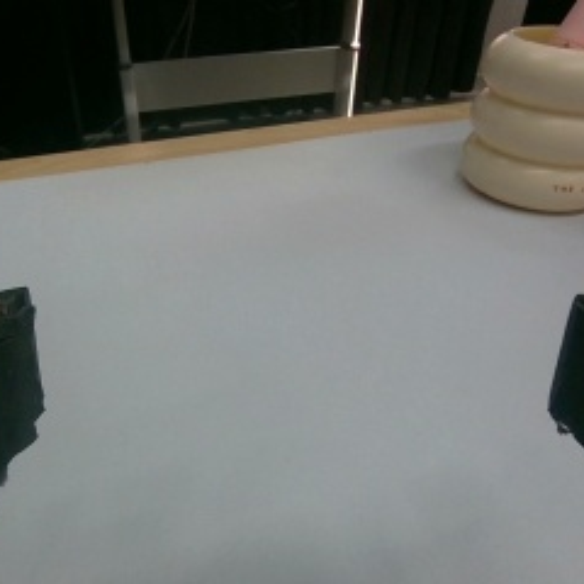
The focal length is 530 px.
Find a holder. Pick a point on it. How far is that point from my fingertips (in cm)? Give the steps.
Where the fingertips would meet: pixel (291, 327), depth ~ 11.4 cm
Holder: pixel (565, 115), depth ~ 31.1 cm
Forward = object depth - fingertip depth = 31.1 - 11.4 = 19.7 cm
Right of the fingertips ~ 18.0 cm
Down from the fingertips ~ -11.3 cm
Total distance = sqrt(forward**2 + right**2 + down**2) = sqrt(19.7**2 + 18.0**2 + (-11.3)**2) = 29.0 cm
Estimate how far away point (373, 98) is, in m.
2.271
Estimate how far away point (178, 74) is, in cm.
171.5
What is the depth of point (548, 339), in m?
0.247
